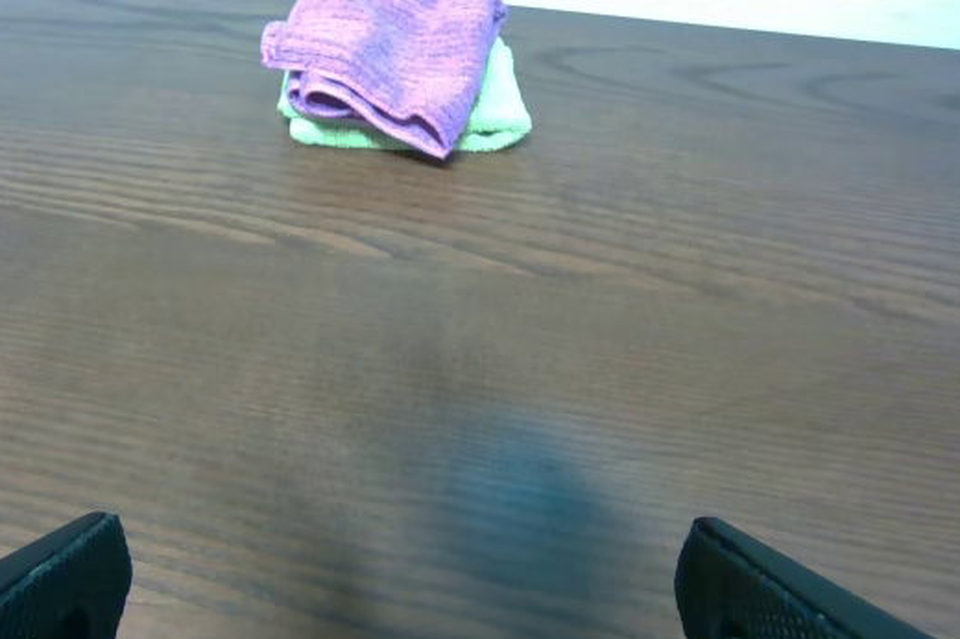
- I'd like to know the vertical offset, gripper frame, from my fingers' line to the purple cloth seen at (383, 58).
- From the hand camera's perspective, the purple cloth seen at (383, 58) is offset from the gripper centerline by 6.3 cm up.
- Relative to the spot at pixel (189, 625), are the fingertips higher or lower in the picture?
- The fingertips are higher in the picture.
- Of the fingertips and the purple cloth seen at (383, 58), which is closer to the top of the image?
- The purple cloth seen at (383, 58) is nearer the top of the image than the fingertips.
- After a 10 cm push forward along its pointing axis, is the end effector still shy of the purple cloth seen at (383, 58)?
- yep
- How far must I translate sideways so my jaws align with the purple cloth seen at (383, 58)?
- Taken left-right from the claw, the purple cloth seen at (383, 58) is located 0.9 cm left.
